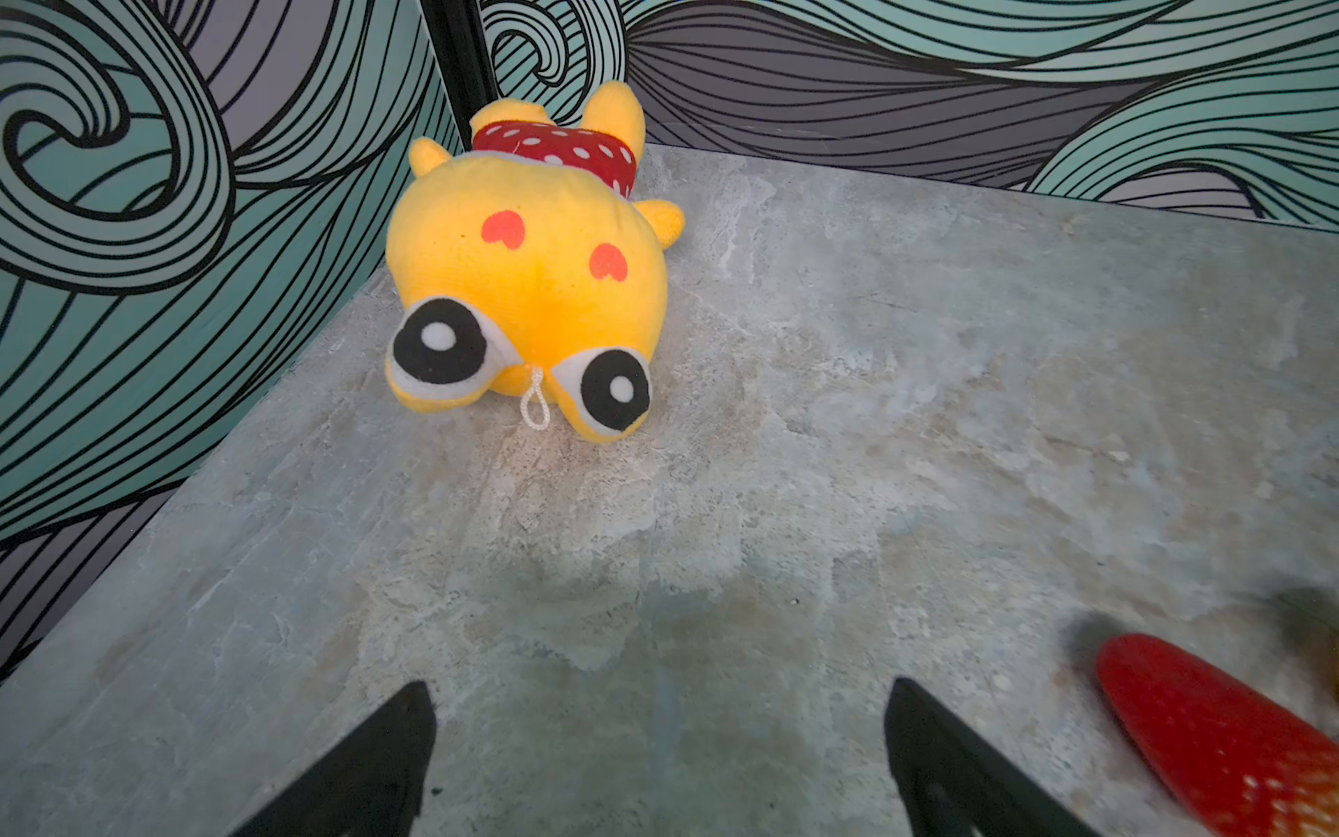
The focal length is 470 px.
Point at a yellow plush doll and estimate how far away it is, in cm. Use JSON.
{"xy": [528, 291], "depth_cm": 16.6}
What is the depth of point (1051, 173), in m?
0.347
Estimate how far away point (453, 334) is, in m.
0.161
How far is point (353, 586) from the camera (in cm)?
17.6
